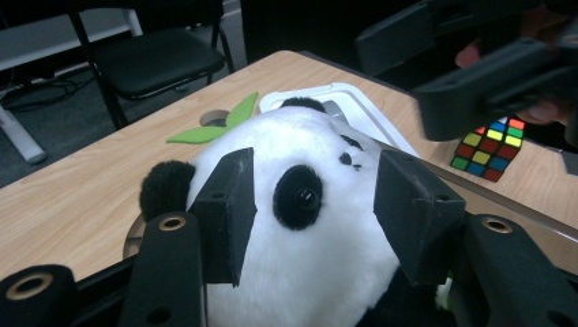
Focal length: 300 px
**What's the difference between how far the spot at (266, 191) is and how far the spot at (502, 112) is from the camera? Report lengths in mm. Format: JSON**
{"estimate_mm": 30}

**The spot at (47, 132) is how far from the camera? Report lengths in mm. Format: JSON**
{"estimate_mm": 1406}

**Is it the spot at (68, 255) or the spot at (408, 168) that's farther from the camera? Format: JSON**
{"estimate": "spot at (68, 255)"}

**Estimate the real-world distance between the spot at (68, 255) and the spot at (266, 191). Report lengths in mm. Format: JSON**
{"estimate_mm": 267}

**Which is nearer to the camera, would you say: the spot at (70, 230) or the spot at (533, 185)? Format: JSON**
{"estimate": "spot at (70, 230)"}

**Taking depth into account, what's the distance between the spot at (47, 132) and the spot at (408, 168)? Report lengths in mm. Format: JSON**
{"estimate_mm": 1788}

